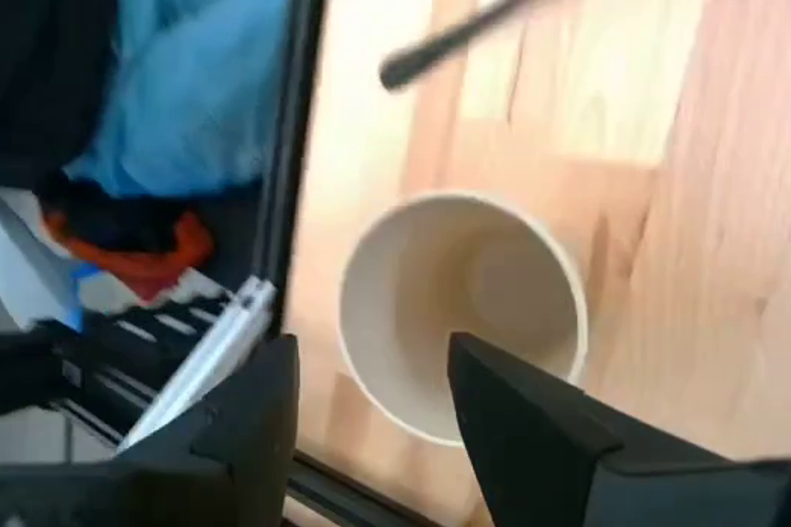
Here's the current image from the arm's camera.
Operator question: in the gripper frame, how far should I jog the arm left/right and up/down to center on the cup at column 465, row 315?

Right by 4.9 centimetres, down by 4.1 centimetres.

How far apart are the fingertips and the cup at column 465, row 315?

About 12.7 centimetres.

